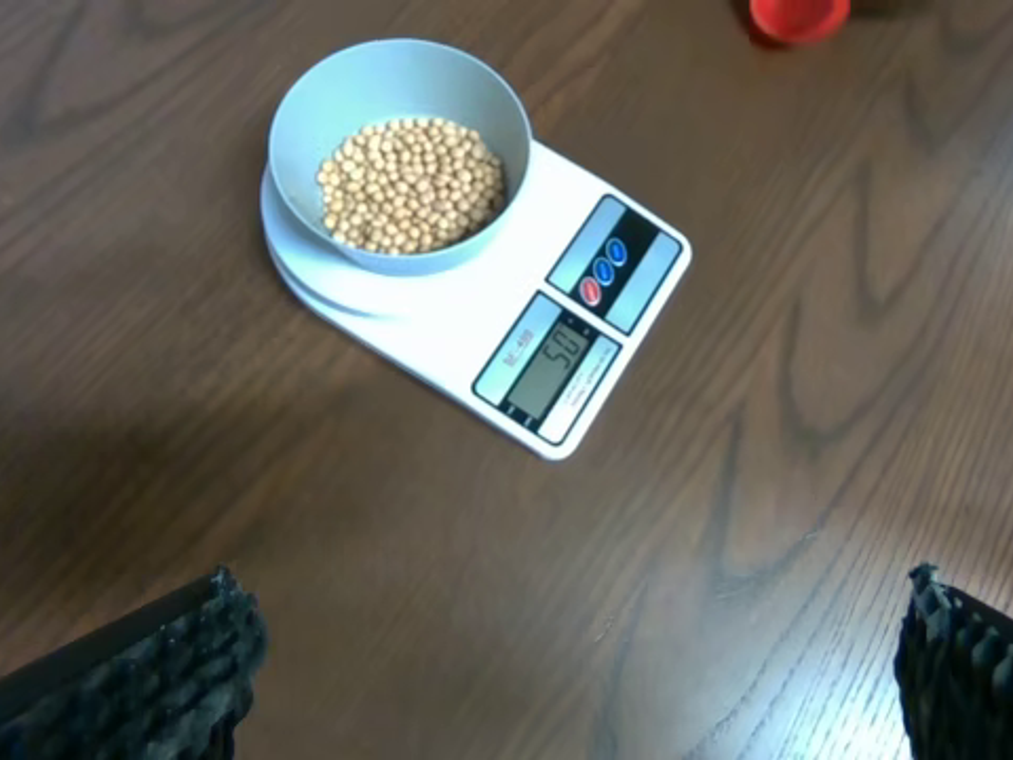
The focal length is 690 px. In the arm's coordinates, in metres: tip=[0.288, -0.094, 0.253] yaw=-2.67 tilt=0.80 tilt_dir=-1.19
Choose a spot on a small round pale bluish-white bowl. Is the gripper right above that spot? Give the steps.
Small round pale bluish-white bowl: at (385, 81)
Spot straight below the gripper: (532, 620)
Error right in the image ≈ -0.087 m
Error up in the image ≈ 0.257 m
Image right, in the arm's axes = (cos(yaw), sin(yaw)) = (cos(-2.67), sin(-2.67)) = (-0.891, -0.454)
Image up, in the arm's axes = (-sin(yaw), cos(yaw)) = (0.454, -0.891)
Move = error right × image right + error up × image up = -0.087 × (-0.891, -0.454) + 0.257 × (0.454, -0.891) = (0.194, -0.189) m
New position = tip + move = (0.288, -0.094) + (0.194, -0.189) = (0.482, -0.283) m
Distance to move = √(0.194² + (-0.189)²) = 0.271 m
Lined up (within 0.02 m)? 0.271 ≥ 0.02, so no
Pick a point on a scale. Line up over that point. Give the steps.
Scale: at (518, 330)
Spot straight below the gripper: (532, 620)
Error right in the image ≈ -0.014 m
Error up in the image ≈ 0.145 m
Image right, in the arm's axes = (cos(yaw), sin(yaw)) = (cos(-2.67), sin(-2.67)) = (-0.891, -0.454)
Image up, in the arm's axes = (-sin(yaw), cos(yaw)) = (0.454, -0.891)
Move = error right × image right + error up × image up = -0.014 × (-0.891, -0.454) + 0.145 × (0.454, -0.891) = (0.078, -0.123) m
New position = tip + move = (0.288, -0.094) + (0.078, -0.123) = (0.366, -0.217) m
Distance to move = √(0.078² + (-0.123)²) = 0.146 m
Lined up before the move (within 0.02 m)? 0.146 ≥ 0.02, so no
